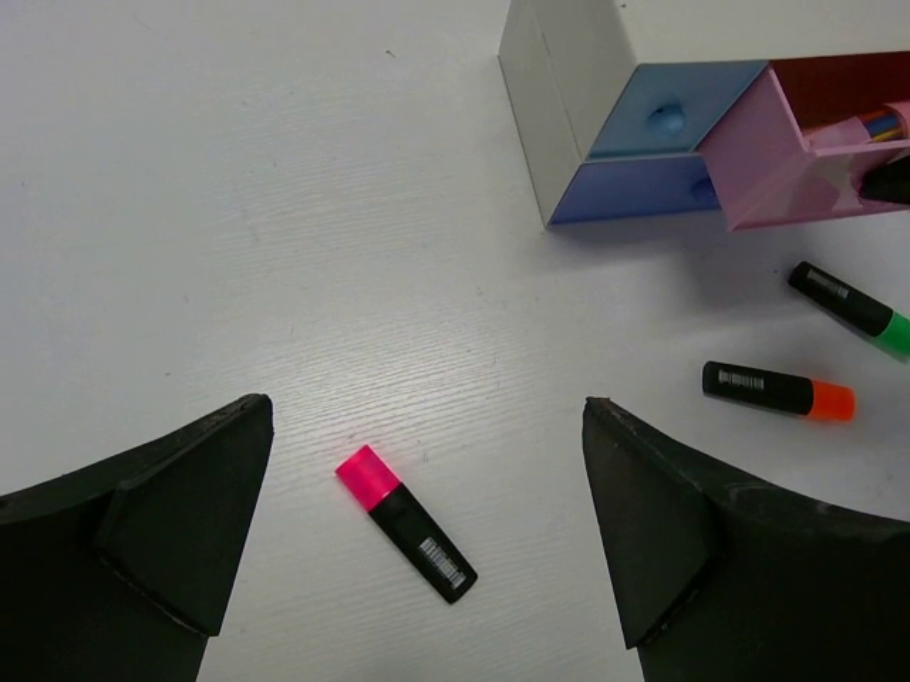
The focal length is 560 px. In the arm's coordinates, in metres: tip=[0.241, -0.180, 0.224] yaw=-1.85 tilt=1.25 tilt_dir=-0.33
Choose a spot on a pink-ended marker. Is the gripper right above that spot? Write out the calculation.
Pink-ended marker: pixel (371, 482)
Going straight down, the gripper lands at: (385, 489)
Error right in the image ~ -0.007 m
Error up in the image ~ 0.004 m
Image right, in the arm's axes = (cos(yaw), sin(yaw)) = (cos(-1.85), sin(-1.85)) = (-0.276, -0.961)
Image up, in the arm's axes = (-sin(yaw), cos(yaw)) = (0.961, -0.276)
Move = error right * image right + error up * image up = -0.007 * (-0.276, -0.961) + 0.004 * (0.961, -0.276) = (0.006, 0.006) m
New position = tip + move = (0.241, -0.180) + (0.006, 0.006) = (0.247, -0.174) m
Length of the move = sqrt(0.006**2 + 0.006**2) = 0.008 m
Lined up (within 0.02 m)? 0.008 < 0.02, so yes
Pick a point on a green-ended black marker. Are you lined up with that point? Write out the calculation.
Green-ended black marker: pixel (842, 299)
Going straight down, the gripper lands at: (385, 489)
Error right in the image ~ 0.336 m
Error up in the image ~ 0.145 m
Image right, in the arm's axes = (cos(yaw), sin(yaw)) = (cos(-1.85), sin(-1.85)) = (-0.276, -0.961)
Image up, in the arm's axes = (-sin(yaw), cos(yaw)) = (0.961, -0.276)
Move = error right * image right + error up * image up = 0.336 * (-0.276, -0.961) + 0.145 * (0.961, -0.276) = (0.047, -0.363) m
New position = tip + move = (0.241, -0.180) + (0.047, -0.363) = (0.288, -0.543) m
Length of the move = sqrt(0.047**2 + (-0.363)**2) = 0.366 m
Lined up (within 0.02 m)? 0.366 >= 0.02, so no
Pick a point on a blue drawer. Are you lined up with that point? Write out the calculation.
Blue drawer: pixel (671, 105)
Going straight down, the gripper lands at: (385, 489)
Error right in the image ~ 0.143 m
Error up in the image ~ 0.197 m
Image right, in the arm's axes = (cos(yaw), sin(yaw)) = (cos(-1.85), sin(-1.85)) = (-0.276, -0.961)
Image up, in the arm's axes = (-sin(yaw), cos(yaw)) = (0.961, -0.276)
Move = error right * image right + error up * image up = 0.143 * (-0.276, -0.961) + 0.197 * (0.961, -0.276) = (0.150, -0.192) m
New position = tip + move = (0.241, -0.180) + (0.150, -0.192) = (0.391, -0.372) m
Length of the move = sqrt(0.150**2 + (-0.192)**2) = 0.244 m
Lined up (within 0.02 m)? 0.244 >= 0.02, so no
